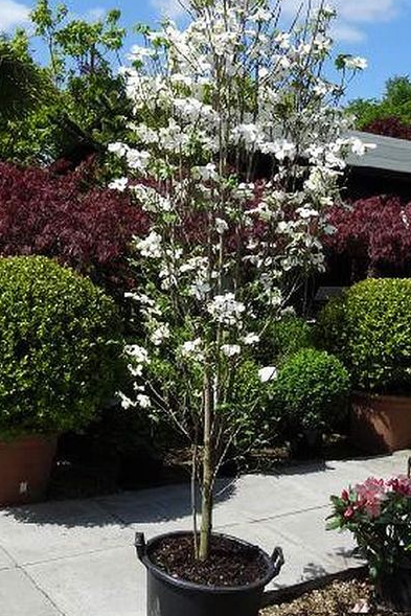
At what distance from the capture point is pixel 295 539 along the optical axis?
15.5 feet

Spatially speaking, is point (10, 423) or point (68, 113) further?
point (68, 113)

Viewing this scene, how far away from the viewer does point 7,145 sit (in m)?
11.2

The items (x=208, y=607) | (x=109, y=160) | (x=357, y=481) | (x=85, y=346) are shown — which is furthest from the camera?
(x=109, y=160)

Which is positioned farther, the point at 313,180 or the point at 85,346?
the point at 85,346

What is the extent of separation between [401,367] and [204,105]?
4319 mm

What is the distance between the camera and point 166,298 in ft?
11.2

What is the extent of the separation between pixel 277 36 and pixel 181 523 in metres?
2.96

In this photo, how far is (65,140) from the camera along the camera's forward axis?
37.8ft

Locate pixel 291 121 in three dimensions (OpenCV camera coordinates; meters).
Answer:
(0.35, -0.76, 3.16)

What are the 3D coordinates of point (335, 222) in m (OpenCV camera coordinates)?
(1.45, -0.96, 8.66)

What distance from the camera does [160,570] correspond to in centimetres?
304

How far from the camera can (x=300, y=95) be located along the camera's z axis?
3161 mm

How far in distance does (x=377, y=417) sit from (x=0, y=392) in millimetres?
3767

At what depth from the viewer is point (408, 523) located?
3814mm

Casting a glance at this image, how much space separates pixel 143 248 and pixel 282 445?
3835mm

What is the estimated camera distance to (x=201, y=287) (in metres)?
3.15

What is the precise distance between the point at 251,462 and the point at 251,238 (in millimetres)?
3205

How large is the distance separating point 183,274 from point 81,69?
11.2 metres

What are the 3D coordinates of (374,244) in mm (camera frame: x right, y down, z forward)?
(1873, -705, 8586)

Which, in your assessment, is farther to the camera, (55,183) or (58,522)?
(55,183)

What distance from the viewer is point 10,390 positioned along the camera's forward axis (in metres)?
4.43

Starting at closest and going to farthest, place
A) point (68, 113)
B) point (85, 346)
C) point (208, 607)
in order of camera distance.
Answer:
point (208, 607), point (85, 346), point (68, 113)
